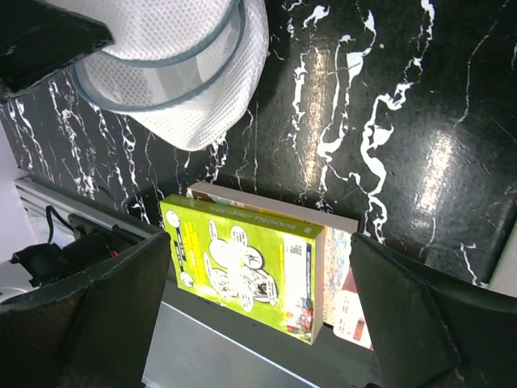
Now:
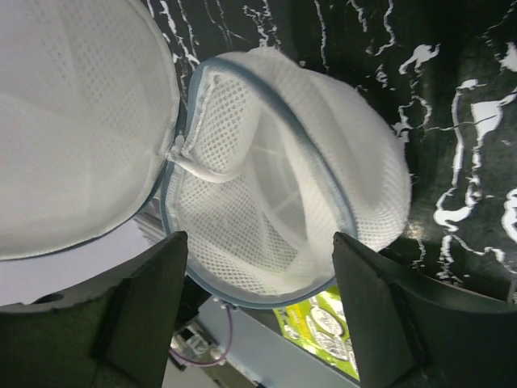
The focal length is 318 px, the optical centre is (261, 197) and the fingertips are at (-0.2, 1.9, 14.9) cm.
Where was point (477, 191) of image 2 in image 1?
[346, 124]
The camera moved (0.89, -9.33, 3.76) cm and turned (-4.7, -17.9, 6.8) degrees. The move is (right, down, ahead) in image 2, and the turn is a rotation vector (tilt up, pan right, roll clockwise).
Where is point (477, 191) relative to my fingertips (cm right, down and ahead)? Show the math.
Match in image 1: (346, 124)
Lens distortion: small
Corrected for the turn = (346, 124) rotated by (4.7, 17.9, -6.8) degrees = (457, 65)
Disparity in y = 65 − 191 = -126 px
Pixels from centre = 65 − 197 = -132 px
Depth = (focal length × move down − pixels from centre × move ahead) / disparity = (318 × (-9.33) − (-132) × 3.76) / (-126) = (-2966.94 − (-496.32)) / (-126) = -2470.62 / (-126) = 19.6 cm
Right of the camera ≈ 13.5 cm
Down from the camera ≈ -0.3 cm
From the fingertips = (right, down, depth) − fingertips = (13.5, -0.3, 19.6) − (-0.2, 1.9, 14.9) = (13.7, -2.2, 4.7) cm
Between the fingers? no
